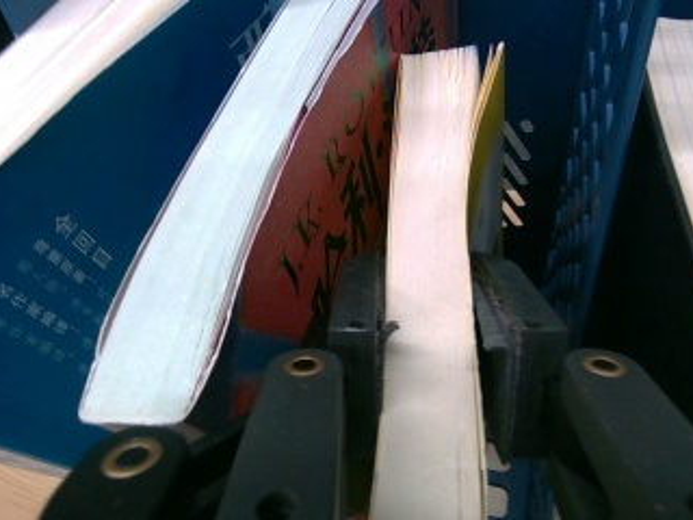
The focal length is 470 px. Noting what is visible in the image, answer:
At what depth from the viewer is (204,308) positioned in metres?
0.07

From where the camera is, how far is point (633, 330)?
0.12 m

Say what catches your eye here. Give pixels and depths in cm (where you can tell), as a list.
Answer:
- perforated divider (585, 163)
- yellow cover (436, 217)
- red-covered book (345, 183): 9.1 cm

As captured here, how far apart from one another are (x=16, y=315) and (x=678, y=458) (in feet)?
0.41

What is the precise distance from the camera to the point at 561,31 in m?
0.18

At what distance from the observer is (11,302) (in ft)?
0.35

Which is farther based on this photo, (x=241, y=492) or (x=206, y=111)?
(x=206, y=111)

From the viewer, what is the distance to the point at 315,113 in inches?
3.54

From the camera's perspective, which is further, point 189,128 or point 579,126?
point 579,126

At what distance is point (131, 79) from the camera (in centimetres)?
12.3

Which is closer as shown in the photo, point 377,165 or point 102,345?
point 102,345

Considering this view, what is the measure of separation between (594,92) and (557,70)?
5.3 centimetres

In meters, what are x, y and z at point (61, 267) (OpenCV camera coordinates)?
(-0.067, 0.002, 0.116)

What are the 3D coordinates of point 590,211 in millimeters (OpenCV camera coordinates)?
(76, -15, 140)

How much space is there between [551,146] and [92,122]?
0.20 m

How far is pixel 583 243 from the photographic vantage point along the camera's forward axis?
0.467 ft

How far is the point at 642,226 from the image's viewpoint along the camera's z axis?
0.11m

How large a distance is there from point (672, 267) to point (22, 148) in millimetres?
142
